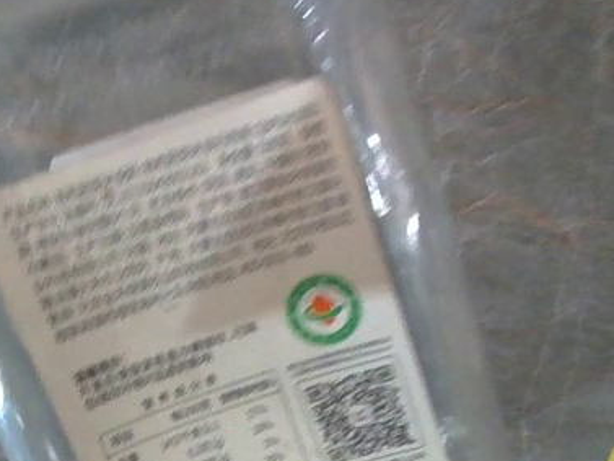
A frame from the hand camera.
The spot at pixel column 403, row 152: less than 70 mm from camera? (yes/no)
No.
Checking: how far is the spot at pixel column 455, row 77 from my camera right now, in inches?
Approx. 6.1 in.
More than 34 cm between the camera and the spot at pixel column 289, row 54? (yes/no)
No.
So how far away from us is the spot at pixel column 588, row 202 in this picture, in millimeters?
Approx. 164 mm.
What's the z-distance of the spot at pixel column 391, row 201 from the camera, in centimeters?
Approx. 15.8 cm.
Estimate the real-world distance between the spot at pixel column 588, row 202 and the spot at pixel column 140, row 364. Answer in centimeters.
Approx. 11.9 cm.
